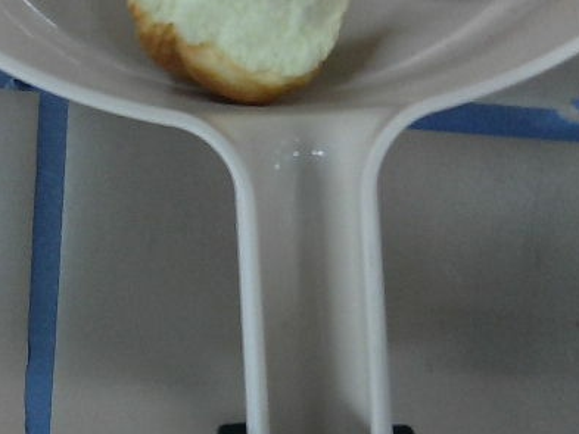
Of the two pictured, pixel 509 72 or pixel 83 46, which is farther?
pixel 83 46

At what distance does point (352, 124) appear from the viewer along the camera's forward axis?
0.147 metres

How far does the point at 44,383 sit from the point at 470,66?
0.175 meters

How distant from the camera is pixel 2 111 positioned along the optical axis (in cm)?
23.0

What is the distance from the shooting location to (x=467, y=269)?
233 millimetres

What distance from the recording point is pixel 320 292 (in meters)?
0.146

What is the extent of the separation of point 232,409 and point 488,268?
0.329 feet

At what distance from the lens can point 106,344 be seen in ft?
0.773

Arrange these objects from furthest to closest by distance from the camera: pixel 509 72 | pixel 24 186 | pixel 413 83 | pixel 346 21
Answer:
1. pixel 24 186
2. pixel 346 21
3. pixel 413 83
4. pixel 509 72

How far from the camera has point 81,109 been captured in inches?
9.06

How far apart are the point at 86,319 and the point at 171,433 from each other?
5.0 cm

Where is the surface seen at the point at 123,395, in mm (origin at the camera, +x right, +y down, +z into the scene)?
(-58, 63, 237)

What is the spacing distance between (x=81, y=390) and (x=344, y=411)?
0.129 metres

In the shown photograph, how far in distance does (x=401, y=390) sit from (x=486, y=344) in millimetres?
33

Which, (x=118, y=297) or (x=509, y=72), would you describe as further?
(x=118, y=297)

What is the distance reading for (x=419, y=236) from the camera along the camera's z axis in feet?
0.763

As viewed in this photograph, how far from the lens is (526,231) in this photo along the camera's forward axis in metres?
0.232

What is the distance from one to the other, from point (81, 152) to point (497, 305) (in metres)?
0.150

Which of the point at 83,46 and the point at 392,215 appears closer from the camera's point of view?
the point at 83,46

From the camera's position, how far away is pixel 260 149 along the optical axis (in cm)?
14.8

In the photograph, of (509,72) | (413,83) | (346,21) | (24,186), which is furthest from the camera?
(24,186)

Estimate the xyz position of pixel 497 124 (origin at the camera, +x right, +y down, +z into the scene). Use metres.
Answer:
(0.069, -0.031, 0.230)

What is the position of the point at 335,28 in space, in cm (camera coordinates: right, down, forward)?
(1.2, -4.9, 17.8)
